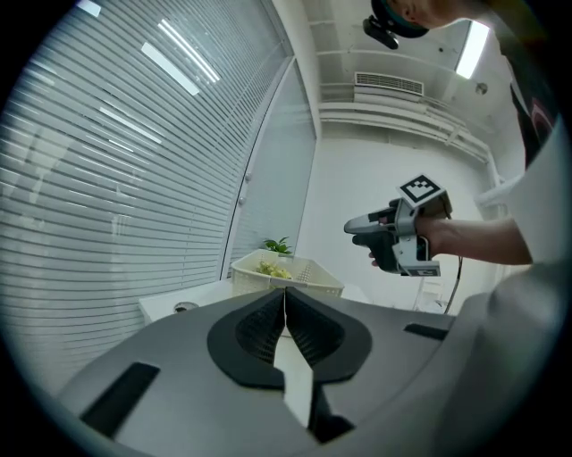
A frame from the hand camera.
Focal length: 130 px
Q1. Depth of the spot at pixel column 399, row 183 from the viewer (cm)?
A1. About 142.6cm

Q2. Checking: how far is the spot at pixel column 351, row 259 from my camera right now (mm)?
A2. About 1510mm

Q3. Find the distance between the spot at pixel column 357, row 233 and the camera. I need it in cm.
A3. About 24.2cm

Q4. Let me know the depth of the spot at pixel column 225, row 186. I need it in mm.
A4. About 471mm

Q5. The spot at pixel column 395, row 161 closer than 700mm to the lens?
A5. No

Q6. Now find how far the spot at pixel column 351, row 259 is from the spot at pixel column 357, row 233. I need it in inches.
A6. About 58.4in

